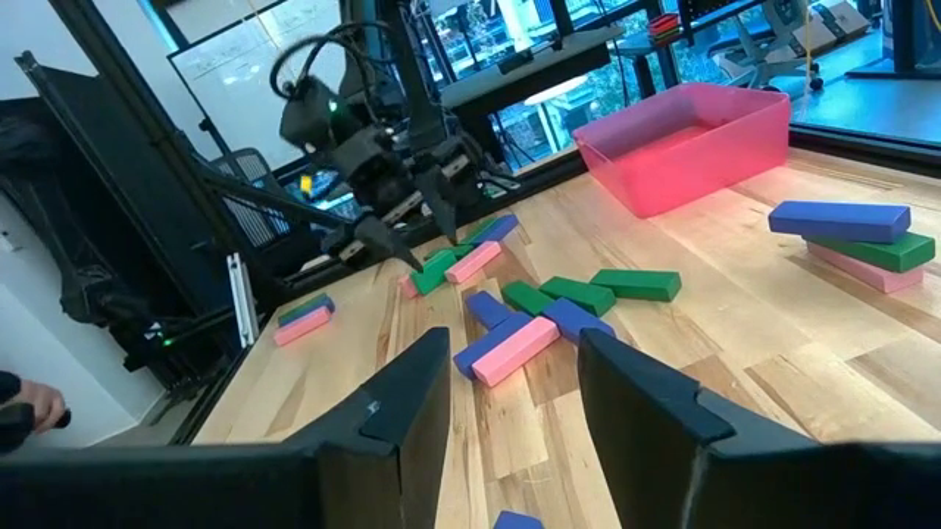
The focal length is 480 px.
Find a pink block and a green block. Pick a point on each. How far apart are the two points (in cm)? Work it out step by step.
Pink block: pixel (537, 335), depth ~ 38.8 cm
Green block: pixel (649, 285), depth ~ 38.9 cm
Difference across the image ~ 9.9 cm
Depth difference = 38.9 - 38.8 = 0.1 cm
Total distance = sqrt(difference across the image**2 + depth difference**2) = sqrt(9.9**2 + 0.1**2) = 9.9 cm
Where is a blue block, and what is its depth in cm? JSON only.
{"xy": [860, 222], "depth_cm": 30.1}
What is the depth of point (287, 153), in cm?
312.7
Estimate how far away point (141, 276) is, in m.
2.323
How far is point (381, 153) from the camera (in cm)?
46.1
